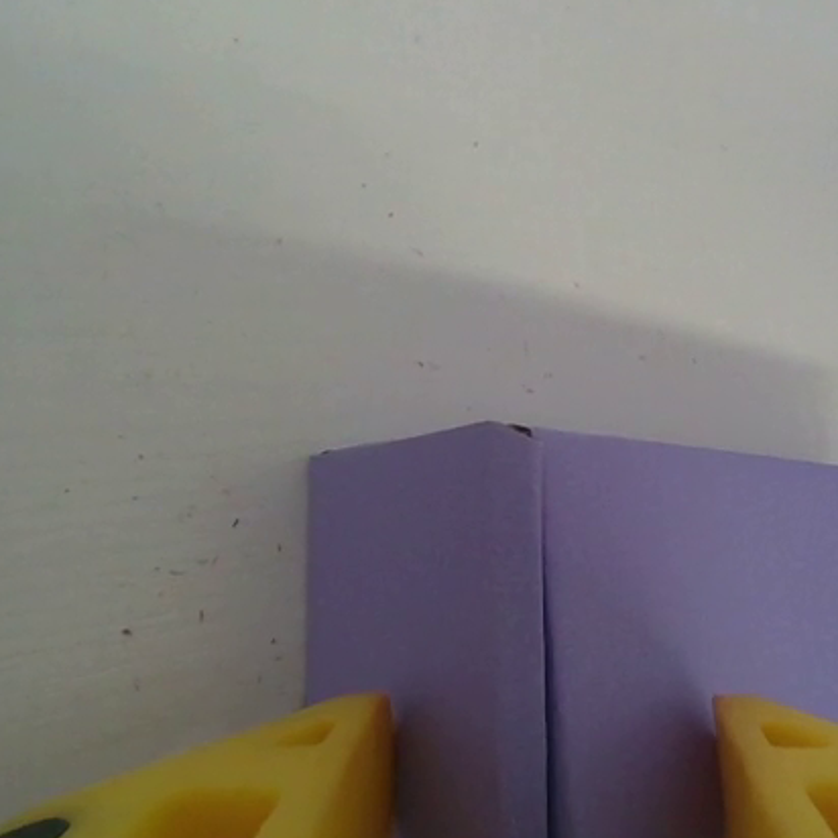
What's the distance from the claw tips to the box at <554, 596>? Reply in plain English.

The gap between the jaw tips and the box at <554, 596> is about 0.9 inches.

